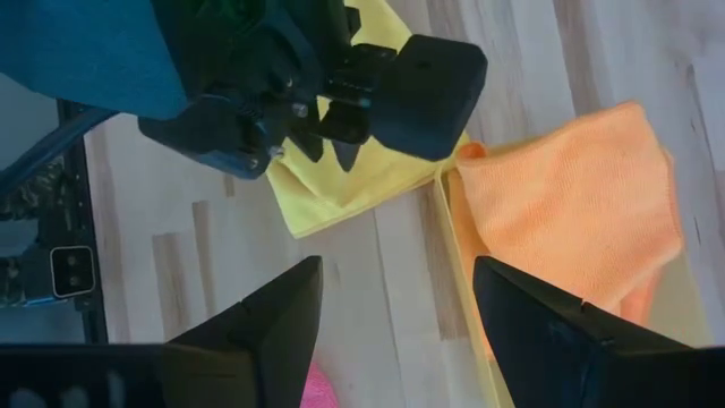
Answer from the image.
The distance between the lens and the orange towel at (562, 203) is twenty-nine centimetres.
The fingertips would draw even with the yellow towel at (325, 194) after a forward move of twenty-two centimetres.
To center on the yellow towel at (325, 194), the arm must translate left.
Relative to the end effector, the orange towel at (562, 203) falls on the right.
